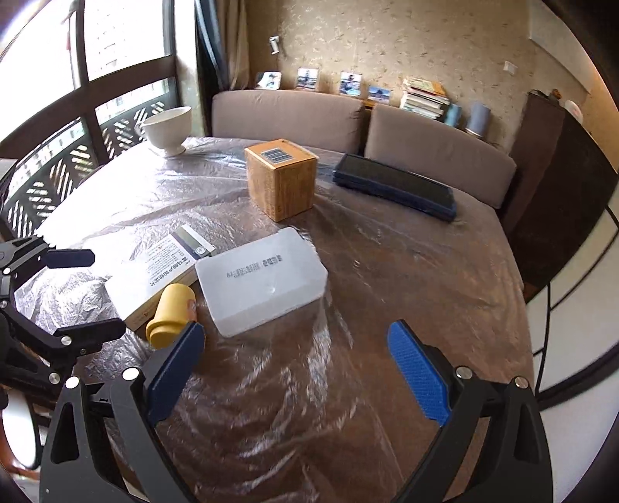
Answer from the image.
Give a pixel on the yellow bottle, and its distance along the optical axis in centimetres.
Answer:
(172, 313), 12.7 cm
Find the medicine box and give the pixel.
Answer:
(154, 279)
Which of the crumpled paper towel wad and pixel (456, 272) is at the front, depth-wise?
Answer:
Not in view.
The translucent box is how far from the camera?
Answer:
15.1 cm.
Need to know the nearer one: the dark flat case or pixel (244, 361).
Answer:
Pixel (244, 361).
